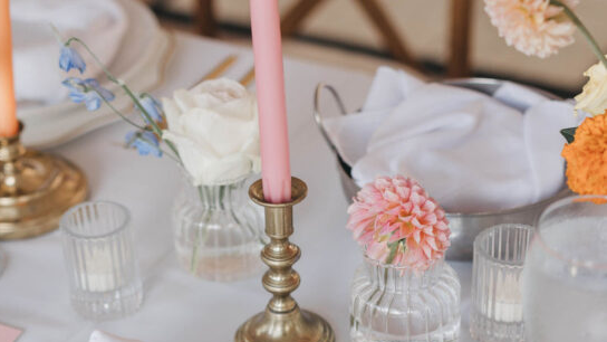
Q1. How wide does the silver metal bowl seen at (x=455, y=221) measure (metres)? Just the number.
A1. 0.19

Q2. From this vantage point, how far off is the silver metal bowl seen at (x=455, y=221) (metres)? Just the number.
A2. 1.40

